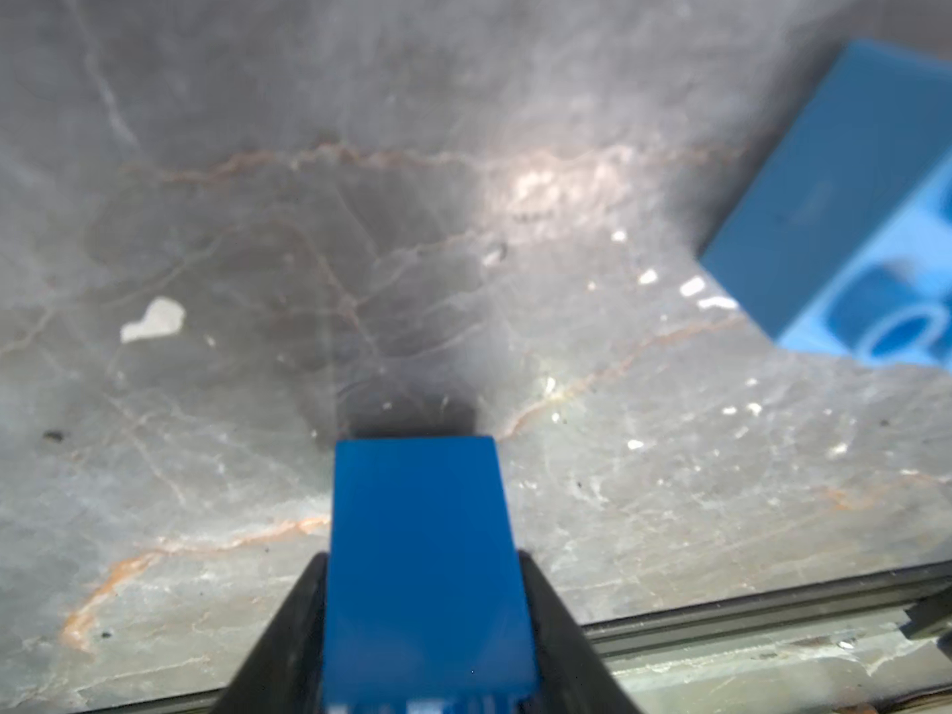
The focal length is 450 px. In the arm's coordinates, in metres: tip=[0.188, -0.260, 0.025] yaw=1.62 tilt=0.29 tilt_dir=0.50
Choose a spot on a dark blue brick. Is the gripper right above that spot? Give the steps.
Dark blue brick: pixel (416, 501)
Where the gripper would land: (407, 489)
Error right in the picture ≈ 0.000 m
Error up in the picture ≈ 0.023 m, ignoring height (the point only appears below the landing spot because of the viewpoint)
Picture right, in the arm's axes = (cos(yaw), sin(yaw)) = (cos(1.62), sin(1.62)) = (-0.049, 0.999)
Picture up, in the arm's axes = (-sin(yaw), cos(yaw)) = (-0.999, -0.049)
Move = error right × picture right + error up × picture up = 0.000 × (-0.049, 0.999) + 0.023 × (-0.999, -0.049) = (-0.023, -0.001) m
Goal = tip + move = (0.188, -0.260) + (-0.023, -0.001) = (0.165, -0.261) m
Distance to move = √((-0.023)² + (-0.001)²) = 0.023 m
Lined up (within 0.02 m)? 0.023 ≥ 0.02, so no
